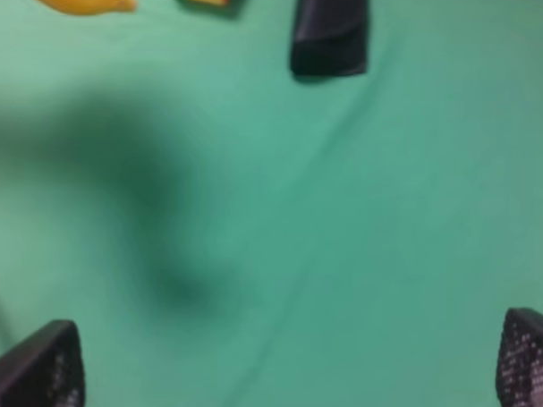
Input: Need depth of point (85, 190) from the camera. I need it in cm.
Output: ~43.2 cm
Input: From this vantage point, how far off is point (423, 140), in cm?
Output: ~46.8 cm
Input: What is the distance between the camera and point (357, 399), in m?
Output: ~0.355 m
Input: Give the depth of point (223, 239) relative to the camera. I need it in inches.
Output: ~16.3 in
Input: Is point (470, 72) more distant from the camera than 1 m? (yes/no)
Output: no
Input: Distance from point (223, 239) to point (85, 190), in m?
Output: ~0.118 m
